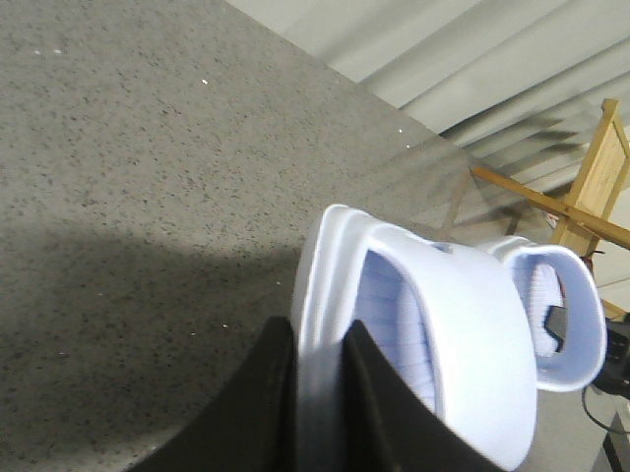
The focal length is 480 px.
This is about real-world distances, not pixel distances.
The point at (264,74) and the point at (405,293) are 37.3 centimetres apart.
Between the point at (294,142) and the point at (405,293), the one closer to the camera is the point at (405,293).
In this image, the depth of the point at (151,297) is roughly 27.7 centimetres.
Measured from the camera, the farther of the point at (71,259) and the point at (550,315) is the point at (550,315).
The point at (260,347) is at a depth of 9.5 centimetres.
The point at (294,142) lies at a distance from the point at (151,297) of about 24.3 centimetres.
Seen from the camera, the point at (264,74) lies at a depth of 47.8 centimetres.
